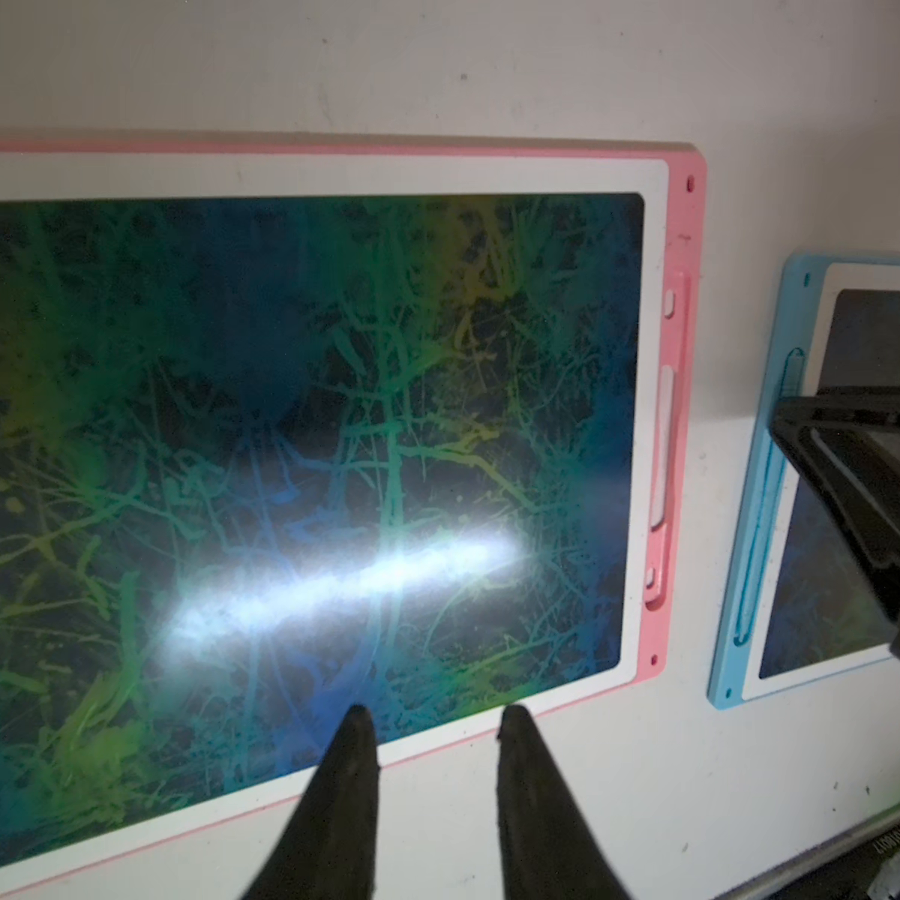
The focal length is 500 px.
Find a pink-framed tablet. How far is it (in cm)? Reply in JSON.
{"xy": [204, 442], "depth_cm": 13.8}
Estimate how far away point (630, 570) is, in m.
0.199
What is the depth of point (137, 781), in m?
0.156
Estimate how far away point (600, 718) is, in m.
0.216
